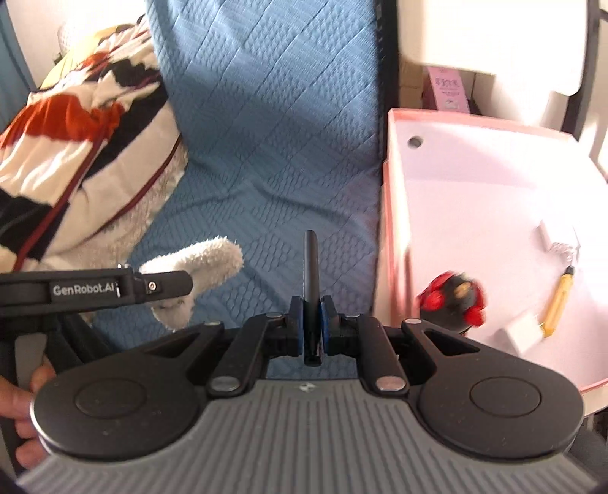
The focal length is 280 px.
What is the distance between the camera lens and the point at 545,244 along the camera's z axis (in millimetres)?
293

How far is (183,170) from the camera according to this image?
471 millimetres

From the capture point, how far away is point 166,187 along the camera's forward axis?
451 mm

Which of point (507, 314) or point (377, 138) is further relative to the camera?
point (377, 138)

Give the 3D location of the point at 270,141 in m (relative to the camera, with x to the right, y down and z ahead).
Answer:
(-0.056, -0.143, 0.404)

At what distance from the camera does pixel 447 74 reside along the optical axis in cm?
100.5

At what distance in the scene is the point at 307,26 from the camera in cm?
26.5

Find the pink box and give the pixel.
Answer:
(395, 235)

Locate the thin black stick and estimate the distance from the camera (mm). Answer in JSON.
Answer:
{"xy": [309, 292], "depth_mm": 126}

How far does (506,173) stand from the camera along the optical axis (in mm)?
338

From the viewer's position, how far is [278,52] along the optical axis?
29.6 cm

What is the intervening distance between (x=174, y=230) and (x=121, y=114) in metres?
0.213

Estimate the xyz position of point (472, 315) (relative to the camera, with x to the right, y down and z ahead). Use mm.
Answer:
(131, 63, 193)

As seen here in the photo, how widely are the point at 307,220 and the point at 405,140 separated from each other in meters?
0.169

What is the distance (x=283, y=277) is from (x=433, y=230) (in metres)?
0.198

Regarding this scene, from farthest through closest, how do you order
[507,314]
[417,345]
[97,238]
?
[97,238]
[507,314]
[417,345]

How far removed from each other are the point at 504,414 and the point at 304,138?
39.4 cm

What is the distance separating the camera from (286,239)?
1.180 ft

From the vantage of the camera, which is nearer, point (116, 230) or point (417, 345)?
point (417, 345)
